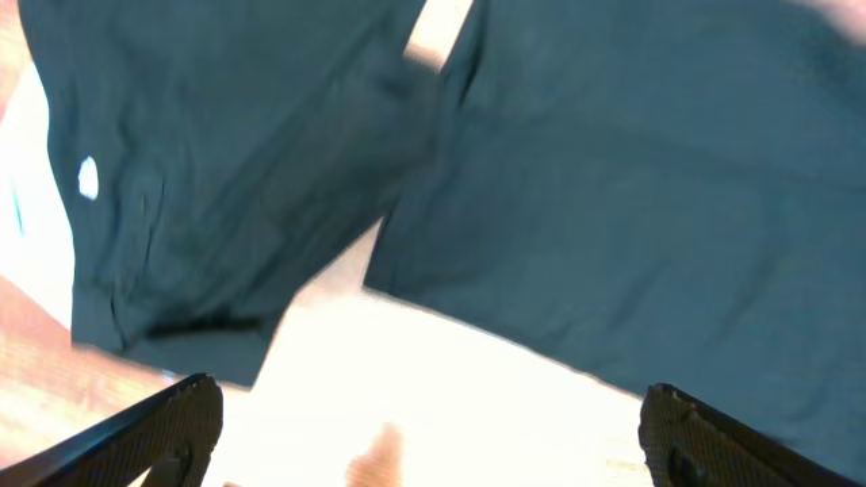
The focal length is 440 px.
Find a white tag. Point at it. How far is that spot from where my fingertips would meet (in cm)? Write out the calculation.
Where the fingertips would meet: at (430, 400), depth ~ 9.5 cm
White tag: at (88, 177), depth ~ 34.5 cm
Forward = object depth - fingertip depth = 34.5 - 9.5 = 25.0 cm
Right of the fingertips ~ -27.4 cm
Down from the fingertips ~ -8.7 cm
Straight-line distance = sqrt(forward**2 + right**2 + down**2) = sqrt(25.0**2 + (-27.4)**2 + (-8.7)**2) = 38.1 cm
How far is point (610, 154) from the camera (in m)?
0.35
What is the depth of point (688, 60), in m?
0.34
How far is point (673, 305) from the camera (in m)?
0.37
